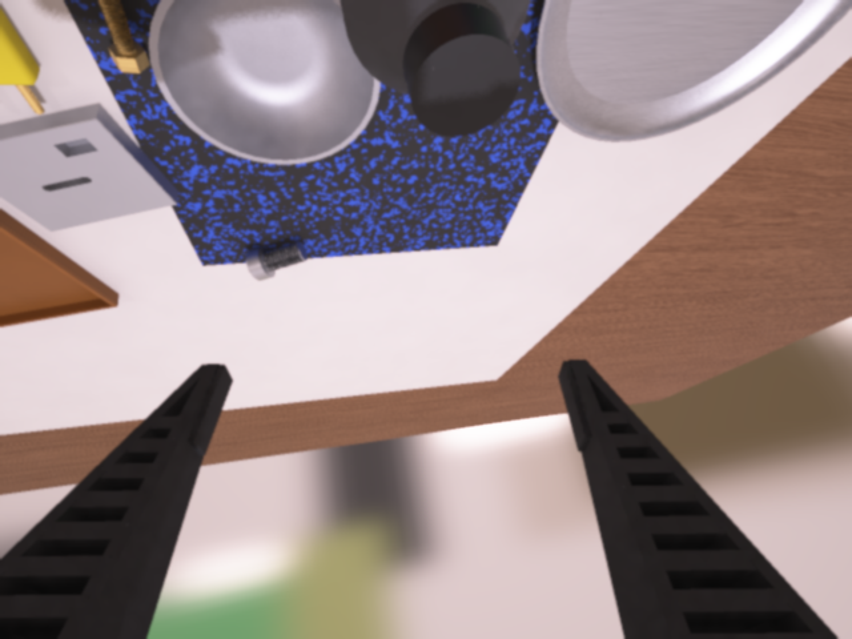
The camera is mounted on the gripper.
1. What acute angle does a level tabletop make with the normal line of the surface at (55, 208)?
approximately 90 degrees
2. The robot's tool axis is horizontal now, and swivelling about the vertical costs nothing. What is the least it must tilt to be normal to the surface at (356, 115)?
approximately 20 degrees
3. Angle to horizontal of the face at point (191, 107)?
approximately 70 degrees
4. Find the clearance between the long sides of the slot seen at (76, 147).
approximately 0.9 cm
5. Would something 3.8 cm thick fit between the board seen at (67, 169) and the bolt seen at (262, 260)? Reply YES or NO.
YES
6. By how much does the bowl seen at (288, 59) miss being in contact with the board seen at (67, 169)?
approximately 5.0 cm
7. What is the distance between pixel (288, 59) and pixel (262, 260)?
approximately 15.7 cm
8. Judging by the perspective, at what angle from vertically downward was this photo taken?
approximately 65 degrees
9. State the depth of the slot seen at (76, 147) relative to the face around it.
approximately 0.8 cm
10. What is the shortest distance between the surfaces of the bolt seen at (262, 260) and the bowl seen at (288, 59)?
approximately 10.1 cm
